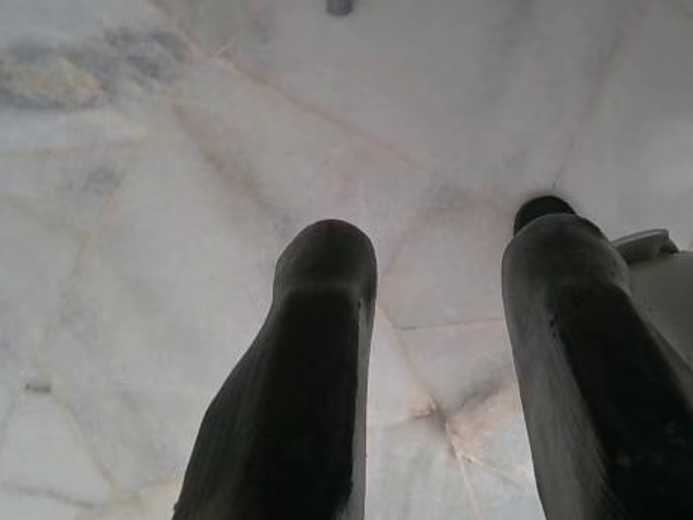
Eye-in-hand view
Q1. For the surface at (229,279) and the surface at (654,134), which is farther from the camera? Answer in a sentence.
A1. It would be the surface at (229,279).

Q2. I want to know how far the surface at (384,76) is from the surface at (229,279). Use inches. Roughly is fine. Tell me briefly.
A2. Around 10 inches, point to point.

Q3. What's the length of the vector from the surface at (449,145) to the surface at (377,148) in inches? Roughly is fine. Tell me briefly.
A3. About 3 inches apart.

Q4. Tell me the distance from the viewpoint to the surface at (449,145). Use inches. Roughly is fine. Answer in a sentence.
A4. That's 23 inches.

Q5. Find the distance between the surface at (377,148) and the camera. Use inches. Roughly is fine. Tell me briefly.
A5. Around 24 inches.

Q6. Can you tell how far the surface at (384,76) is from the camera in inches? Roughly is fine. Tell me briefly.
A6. About 23 inches.

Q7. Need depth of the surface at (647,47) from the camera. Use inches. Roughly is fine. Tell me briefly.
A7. 22 inches, roughly.

